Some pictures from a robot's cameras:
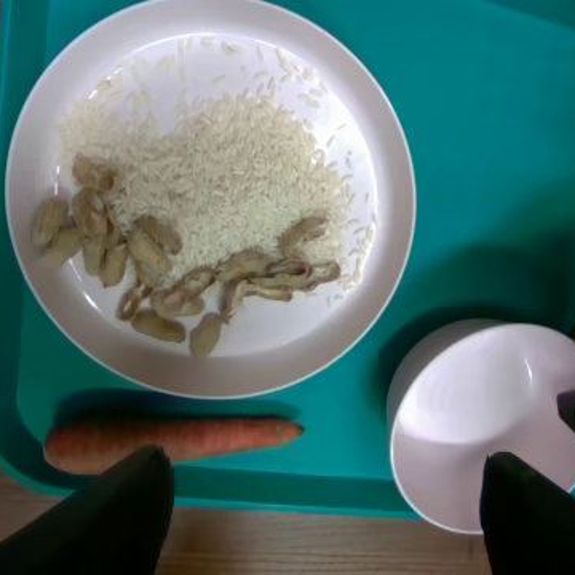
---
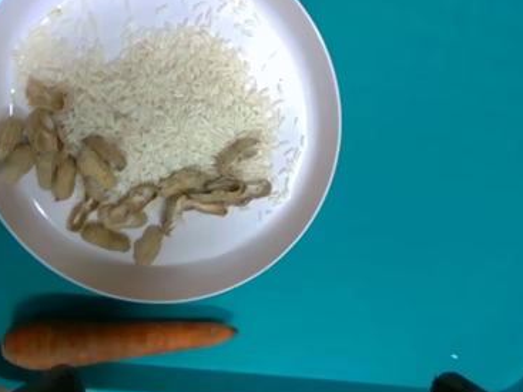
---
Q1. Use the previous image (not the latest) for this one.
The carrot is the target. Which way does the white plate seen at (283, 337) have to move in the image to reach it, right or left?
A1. left

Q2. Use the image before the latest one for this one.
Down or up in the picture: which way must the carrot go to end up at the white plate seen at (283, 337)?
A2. up

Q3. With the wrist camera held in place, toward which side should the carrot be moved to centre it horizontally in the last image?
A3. right

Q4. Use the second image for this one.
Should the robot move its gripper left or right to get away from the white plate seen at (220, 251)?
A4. right

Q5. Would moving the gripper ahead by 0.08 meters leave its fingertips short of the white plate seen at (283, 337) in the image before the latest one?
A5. yes

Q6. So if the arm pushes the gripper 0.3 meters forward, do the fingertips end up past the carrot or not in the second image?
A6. yes

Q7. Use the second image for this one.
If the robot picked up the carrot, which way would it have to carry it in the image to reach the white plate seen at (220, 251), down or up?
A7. up

